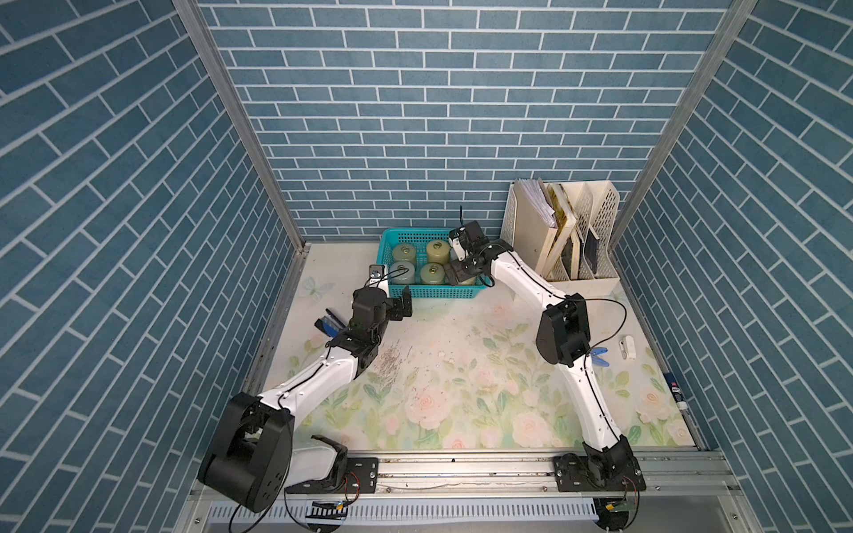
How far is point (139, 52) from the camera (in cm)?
61.3
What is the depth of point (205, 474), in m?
0.422
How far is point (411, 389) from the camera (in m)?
0.887
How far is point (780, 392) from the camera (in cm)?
64.2
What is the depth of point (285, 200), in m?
1.119
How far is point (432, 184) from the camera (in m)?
1.082
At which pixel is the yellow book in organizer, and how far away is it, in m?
(561, 219), 0.944 m
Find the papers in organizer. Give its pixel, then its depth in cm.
(534, 190), 96.3 cm
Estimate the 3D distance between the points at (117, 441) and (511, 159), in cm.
110.6
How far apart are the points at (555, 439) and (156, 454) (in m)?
0.859
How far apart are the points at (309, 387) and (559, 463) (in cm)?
60.7
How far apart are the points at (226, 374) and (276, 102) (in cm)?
73.4
